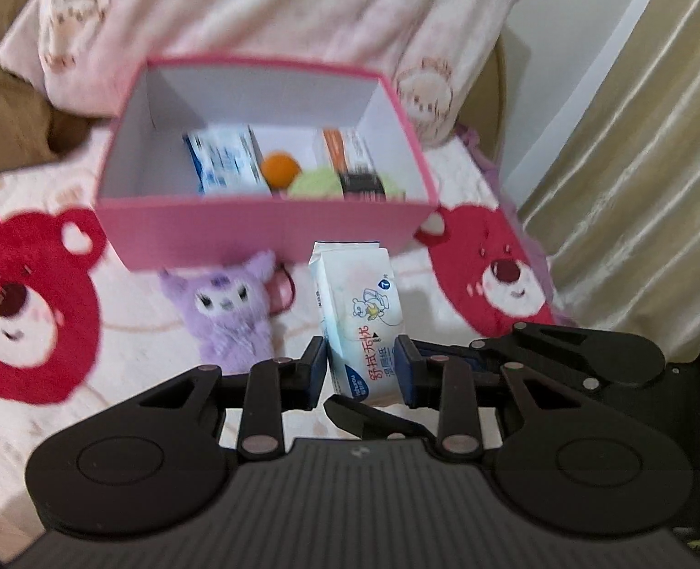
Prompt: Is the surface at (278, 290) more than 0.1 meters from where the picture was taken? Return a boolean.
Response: True

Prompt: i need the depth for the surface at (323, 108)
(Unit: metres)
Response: Around 0.400 meters

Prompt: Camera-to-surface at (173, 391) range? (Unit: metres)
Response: Around 0.081 meters

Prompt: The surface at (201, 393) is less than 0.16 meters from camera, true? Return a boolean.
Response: True

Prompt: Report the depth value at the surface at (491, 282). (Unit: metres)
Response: Around 0.398 meters

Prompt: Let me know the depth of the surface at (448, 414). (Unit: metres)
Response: Around 0.072 meters

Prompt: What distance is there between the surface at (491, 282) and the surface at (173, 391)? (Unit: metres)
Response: Around 0.388 meters

